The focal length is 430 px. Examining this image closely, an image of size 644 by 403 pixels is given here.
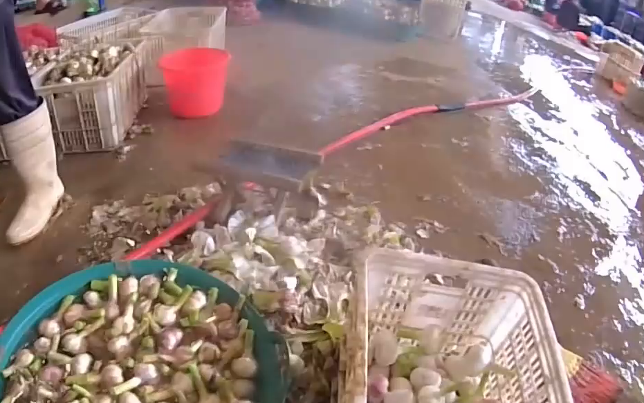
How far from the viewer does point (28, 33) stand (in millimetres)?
1582

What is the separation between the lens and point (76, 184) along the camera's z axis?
4.194ft

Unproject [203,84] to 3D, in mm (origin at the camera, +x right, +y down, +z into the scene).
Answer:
(-437, -458, 1551)

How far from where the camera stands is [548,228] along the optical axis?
54.87 inches

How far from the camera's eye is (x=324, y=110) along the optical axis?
5.924 feet

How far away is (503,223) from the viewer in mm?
1370

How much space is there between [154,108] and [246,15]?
122.6cm

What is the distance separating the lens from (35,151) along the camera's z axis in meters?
0.980

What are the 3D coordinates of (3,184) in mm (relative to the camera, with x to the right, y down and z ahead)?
(-1144, -127, 1245)

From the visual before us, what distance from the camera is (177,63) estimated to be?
1502mm

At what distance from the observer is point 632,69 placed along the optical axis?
13.219 ft

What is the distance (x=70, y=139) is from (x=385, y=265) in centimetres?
121.6

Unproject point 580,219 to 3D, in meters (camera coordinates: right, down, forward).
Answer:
(1.058, 0.024, 1.522)

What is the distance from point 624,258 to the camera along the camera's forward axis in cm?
137.8

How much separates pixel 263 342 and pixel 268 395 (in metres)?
0.100
